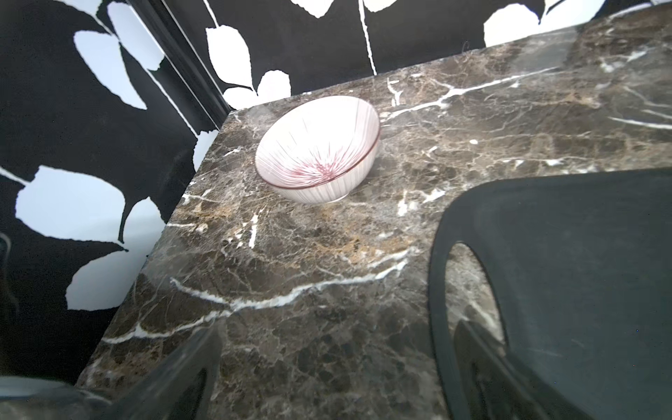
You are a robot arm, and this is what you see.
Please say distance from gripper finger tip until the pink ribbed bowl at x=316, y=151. approximately 0.19 m
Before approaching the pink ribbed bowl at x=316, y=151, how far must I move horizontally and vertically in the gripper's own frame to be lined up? left 0.02 m, up 0.02 m
